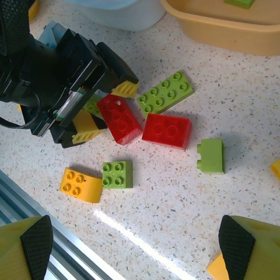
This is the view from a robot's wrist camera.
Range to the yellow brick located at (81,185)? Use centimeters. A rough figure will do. Roughly 28 cm
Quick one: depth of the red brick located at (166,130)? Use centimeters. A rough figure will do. Roughly 25 cm
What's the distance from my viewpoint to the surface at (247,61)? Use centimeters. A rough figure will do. Roughly 25 cm
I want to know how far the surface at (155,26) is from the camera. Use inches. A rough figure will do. Roughly 12 in
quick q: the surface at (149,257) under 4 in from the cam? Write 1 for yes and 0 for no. 0
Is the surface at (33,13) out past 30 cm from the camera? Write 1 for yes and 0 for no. 1
